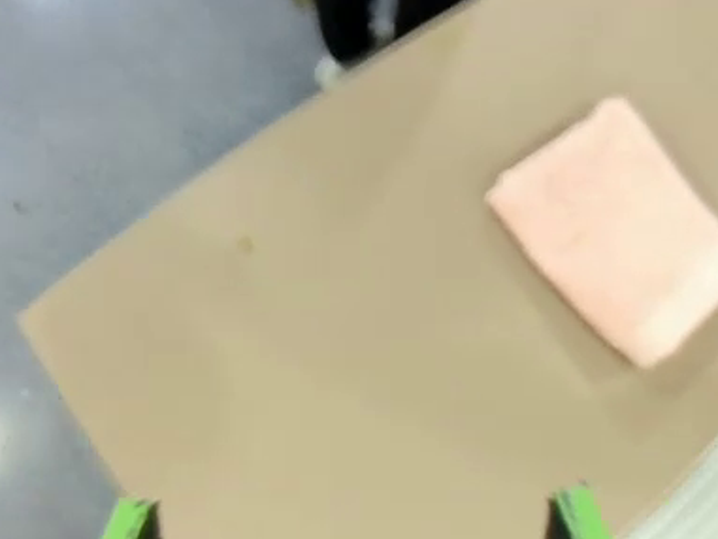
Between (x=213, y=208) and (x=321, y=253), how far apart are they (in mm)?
131

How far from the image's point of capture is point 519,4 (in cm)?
82.8

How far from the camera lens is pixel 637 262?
0.669 meters

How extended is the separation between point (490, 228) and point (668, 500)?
0.430 metres

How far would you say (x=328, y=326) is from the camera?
70.7cm

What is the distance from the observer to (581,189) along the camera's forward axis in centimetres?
69.8

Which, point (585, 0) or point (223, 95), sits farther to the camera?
point (223, 95)

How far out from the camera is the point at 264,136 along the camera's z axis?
0.767 m

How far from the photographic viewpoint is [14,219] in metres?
1.673

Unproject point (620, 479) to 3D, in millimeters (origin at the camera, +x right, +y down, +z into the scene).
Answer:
(279, 220, 666)

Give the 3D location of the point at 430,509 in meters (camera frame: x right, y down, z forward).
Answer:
(0.073, 0.241, 0.656)

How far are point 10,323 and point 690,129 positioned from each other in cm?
157.0

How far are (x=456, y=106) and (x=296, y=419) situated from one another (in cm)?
40.0

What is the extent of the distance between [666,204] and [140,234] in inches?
22.75

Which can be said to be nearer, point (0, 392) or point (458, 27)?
point (458, 27)

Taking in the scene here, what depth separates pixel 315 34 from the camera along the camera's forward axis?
1841mm

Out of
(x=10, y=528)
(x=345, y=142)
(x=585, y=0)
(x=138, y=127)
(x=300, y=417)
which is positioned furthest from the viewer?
(x=138, y=127)

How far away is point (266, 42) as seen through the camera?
1834 millimetres

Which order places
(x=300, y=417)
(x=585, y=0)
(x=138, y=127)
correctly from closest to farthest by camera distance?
(x=300, y=417) < (x=585, y=0) < (x=138, y=127)

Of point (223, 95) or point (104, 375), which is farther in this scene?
point (223, 95)

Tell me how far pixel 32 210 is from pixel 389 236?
1314 millimetres

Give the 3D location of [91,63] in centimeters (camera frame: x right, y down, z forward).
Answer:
(-76.7, -60.5, 181.5)

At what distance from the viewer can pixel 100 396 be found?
681 mm
